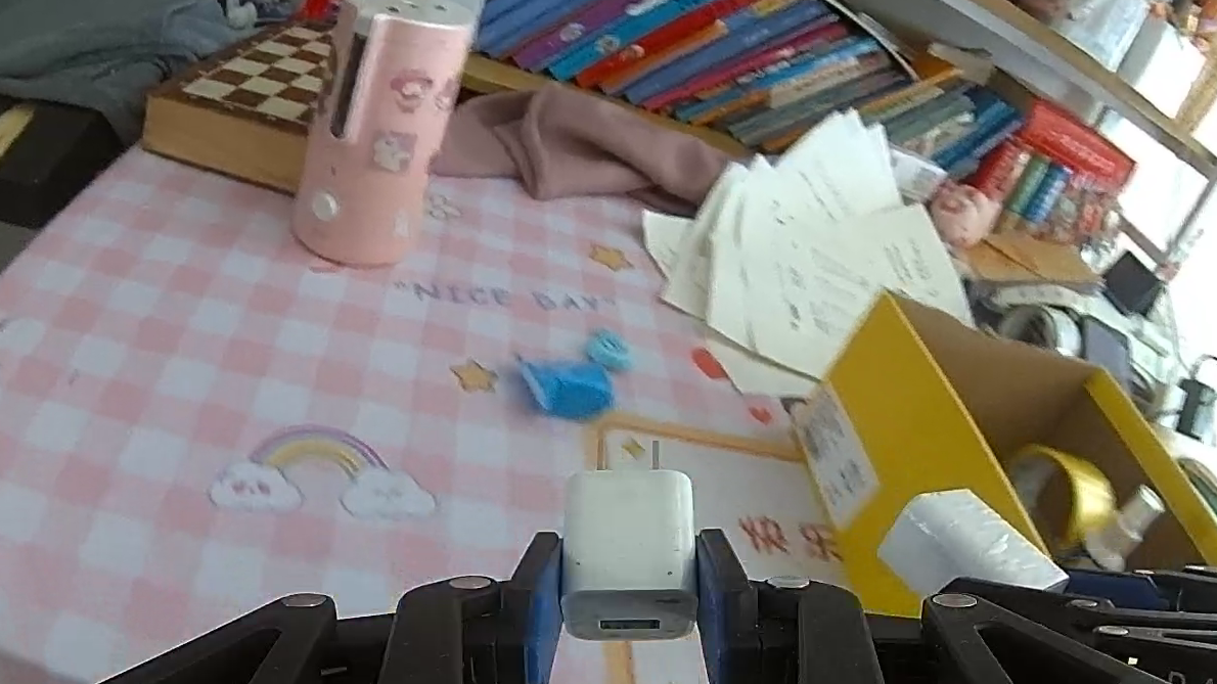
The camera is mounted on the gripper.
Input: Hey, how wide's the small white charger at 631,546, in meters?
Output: Roughly 0.023 m.
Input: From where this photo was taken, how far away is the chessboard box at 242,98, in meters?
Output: Roughly 0.475 m.
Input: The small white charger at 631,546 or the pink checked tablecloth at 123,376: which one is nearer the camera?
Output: The small white charger.
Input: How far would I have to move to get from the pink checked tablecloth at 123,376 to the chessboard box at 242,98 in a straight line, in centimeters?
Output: Roughly 25.5 cm.
